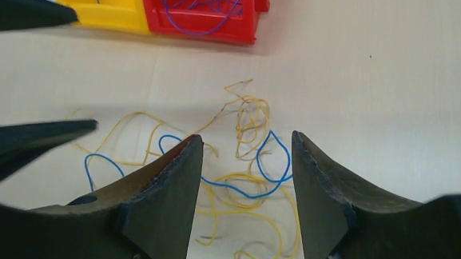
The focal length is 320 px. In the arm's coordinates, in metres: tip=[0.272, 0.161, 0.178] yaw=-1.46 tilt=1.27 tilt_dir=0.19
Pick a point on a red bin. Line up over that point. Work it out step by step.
Red bin: at (196, 22)
Going straight down, the gripper lands at: (293, 183)
Error right in the picture ≈ -0.083 m
Error up in the picture ≈ 0.155 m
Picture right, in the arm's axes = (cos(yaw), sin(yaw)) = (cos(-1.46), sin(-1.46)) = (0.111, -0.994)
Picture up, in the arm's axes = (-sin(yaw), cos(yaw)) = (0.994, 0.111)
Move = error right · picture right + error up · picture up = -0.083 · (0.111, -0.994) + 0.155 · (0.994, 0.111) = (0.145, 0.100) m
New position = tip + move = (0.272, 0.161) + (0.145, 0.100) = (0.417, 0.261) m
Length of the move = √(0.145² + 0.100²) = 0.176 m
Lined up already (within 0.02 m)? 0.176 ≥ 0.02, so no
